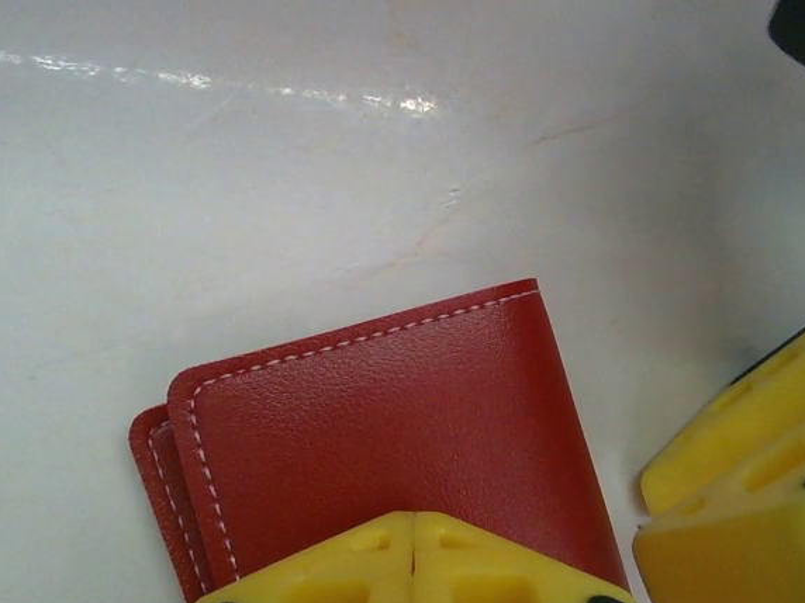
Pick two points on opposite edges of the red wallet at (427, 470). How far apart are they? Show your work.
Real span: about 7.6 cm
Opposite edges: (167, 541), (580, 430)
Span in pixels = sqrt((580 - 167)^2 + (541 - 430)^2) = 428 px
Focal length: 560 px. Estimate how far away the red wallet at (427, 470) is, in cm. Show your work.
Depth = focal length * real span / span in pixels = 560 * 7.6 / 428 = 9.9 cm
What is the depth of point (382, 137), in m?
0.113
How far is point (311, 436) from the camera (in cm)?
9.0
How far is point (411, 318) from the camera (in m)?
0.097
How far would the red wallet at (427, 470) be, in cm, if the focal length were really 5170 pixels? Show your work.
Depth = focal length * real span / span in pixels = 5170 * 7.6 / 428 = 91.8 cm
